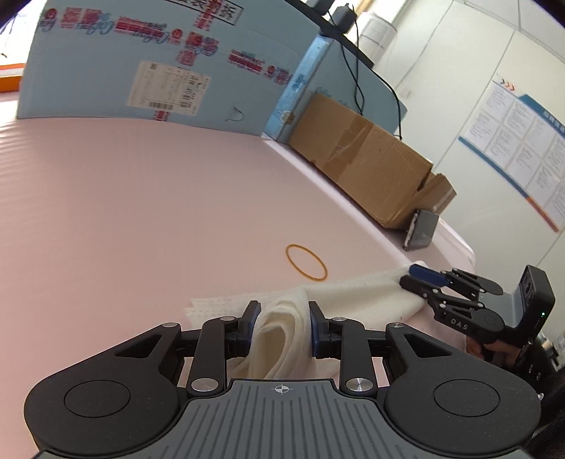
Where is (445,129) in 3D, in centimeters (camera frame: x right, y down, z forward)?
(134.5, -95.2, 173.0)

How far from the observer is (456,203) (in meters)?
1.780

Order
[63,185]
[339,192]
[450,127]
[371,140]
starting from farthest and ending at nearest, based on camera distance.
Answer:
[450,127], [339,192], [371,140], [63,185]

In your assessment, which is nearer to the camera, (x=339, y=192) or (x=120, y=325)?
(x=120, y=325)

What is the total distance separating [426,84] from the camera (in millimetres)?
1736

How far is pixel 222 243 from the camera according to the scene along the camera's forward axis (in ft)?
0.706

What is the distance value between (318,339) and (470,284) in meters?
0.300

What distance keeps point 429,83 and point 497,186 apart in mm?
1044

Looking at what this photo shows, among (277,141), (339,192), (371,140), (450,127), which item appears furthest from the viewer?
(450,127)

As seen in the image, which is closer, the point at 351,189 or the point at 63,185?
the point at 63,185

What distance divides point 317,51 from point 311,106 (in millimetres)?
133

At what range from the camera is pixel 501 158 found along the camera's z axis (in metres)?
1.455

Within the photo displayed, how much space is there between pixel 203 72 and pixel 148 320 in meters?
0.384

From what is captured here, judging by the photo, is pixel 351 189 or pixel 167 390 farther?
pixel 351 189

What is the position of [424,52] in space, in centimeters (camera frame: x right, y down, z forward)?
(127.5, -173.1, 165.1)

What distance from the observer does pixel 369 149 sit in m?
0.428

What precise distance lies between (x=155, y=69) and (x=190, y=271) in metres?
0.318

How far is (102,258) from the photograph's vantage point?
141 mm

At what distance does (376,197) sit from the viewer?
429 millimetres

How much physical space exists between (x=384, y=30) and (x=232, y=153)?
2114 mm

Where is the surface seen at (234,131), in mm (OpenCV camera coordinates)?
(-94, -218, 474)

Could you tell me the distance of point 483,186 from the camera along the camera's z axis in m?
1.604

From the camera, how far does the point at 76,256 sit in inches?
5.13
